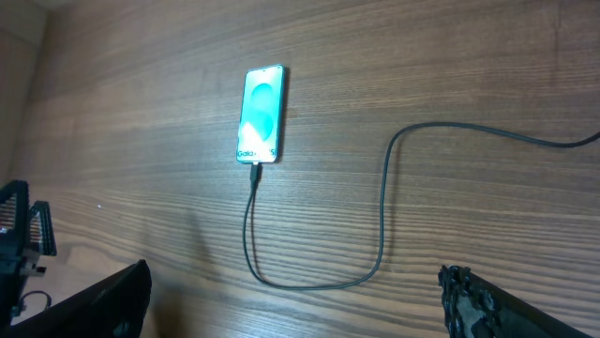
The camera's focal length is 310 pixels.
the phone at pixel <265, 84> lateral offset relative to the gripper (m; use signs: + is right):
-0.05
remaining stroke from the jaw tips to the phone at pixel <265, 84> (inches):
15
